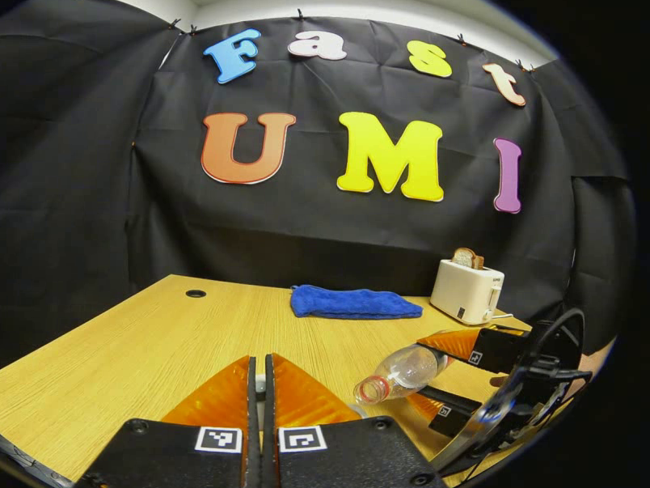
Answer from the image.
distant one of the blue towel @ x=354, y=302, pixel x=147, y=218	pixel x=147, y=218
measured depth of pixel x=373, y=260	72 cm
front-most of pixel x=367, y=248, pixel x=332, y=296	pixel x=332, y=296
